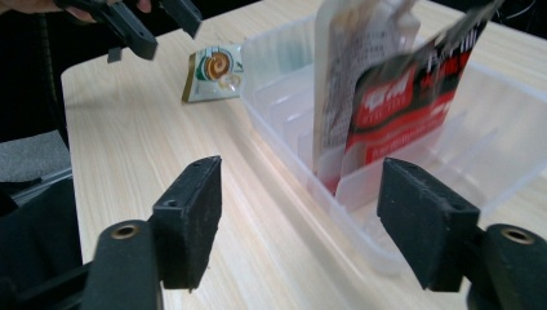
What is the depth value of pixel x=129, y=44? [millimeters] 214 mm
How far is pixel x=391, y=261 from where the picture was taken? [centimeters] 16.8 cm
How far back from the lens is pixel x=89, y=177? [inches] 11.8 in
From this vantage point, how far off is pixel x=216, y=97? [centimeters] 36.5 cm
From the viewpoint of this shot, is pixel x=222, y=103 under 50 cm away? yep
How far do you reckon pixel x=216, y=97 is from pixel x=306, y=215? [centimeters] 20.3 cm
